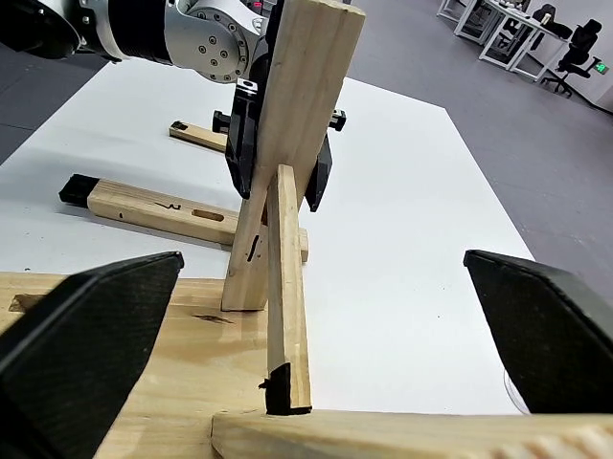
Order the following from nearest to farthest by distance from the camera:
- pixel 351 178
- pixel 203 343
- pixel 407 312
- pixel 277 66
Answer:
1. pixel 277 66
2. pixel 203 343
3. pixel 407 312
4. pixel 351 178

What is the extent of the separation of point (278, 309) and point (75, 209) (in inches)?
11.53

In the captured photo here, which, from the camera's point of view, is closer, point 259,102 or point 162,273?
point 162,273

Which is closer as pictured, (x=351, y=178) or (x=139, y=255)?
(x=139, y=255)

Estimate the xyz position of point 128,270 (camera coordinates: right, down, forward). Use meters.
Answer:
(-0.046, 0.007, 0.070)

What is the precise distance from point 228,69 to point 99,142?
0.21 meters

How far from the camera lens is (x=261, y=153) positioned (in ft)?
0.54

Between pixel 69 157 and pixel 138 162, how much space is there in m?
0.07

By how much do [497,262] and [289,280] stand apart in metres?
0.07

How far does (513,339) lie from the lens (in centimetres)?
7.4

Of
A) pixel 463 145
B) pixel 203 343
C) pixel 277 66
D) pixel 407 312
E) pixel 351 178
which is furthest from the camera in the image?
pixel 463 145

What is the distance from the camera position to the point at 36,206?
0.28 meters

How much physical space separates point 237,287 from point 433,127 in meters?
0.60

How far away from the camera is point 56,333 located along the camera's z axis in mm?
50

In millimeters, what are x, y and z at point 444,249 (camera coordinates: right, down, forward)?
(174, 9, 402)

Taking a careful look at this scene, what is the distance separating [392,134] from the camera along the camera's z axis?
1.888 ft

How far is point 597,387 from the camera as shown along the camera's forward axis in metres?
0.05

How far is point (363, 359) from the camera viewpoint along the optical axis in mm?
273

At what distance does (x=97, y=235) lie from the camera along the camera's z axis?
0.915ft

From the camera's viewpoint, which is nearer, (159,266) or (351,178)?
(159,266)

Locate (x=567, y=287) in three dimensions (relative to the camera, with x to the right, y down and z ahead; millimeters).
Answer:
(52, 9, 61)

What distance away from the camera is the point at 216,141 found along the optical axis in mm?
401

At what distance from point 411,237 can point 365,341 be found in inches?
6.90
